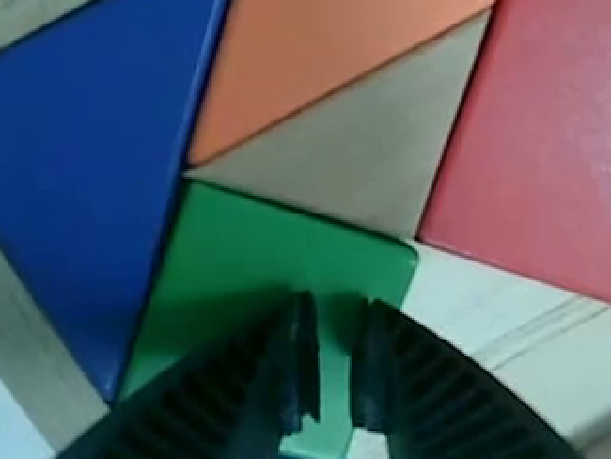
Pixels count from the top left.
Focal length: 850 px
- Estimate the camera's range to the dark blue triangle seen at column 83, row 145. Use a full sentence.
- The dark blue triangle seen at column 83, row 145 sits 11.4 centimeters from the camera.
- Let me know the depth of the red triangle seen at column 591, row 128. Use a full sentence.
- The red triangle seen at column 591, row 128 appears at a camera distance of 12.6 centimeters.
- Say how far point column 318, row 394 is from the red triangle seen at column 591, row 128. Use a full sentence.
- Measured point to point, point column 318, row 394 and the red triangle seen at column 591, row 128 are 5.7 centimeters apart.
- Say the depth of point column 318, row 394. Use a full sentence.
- The depth of point column 318, row 394 is 11.8 centimeters.
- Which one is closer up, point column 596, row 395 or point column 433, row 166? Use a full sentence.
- Of point column 596, row 395 and point column 433, row 166, the shallower in depth is point column 433, row 166.
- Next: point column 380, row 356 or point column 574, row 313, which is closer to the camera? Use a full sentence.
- Depth-wise, of point column 380, row 356 and point column 574, row 313, the nearer is point column 380, row 356.
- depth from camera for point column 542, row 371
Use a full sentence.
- Point column 542, row 371 appears at a camera distance of 14.1 centimeters.
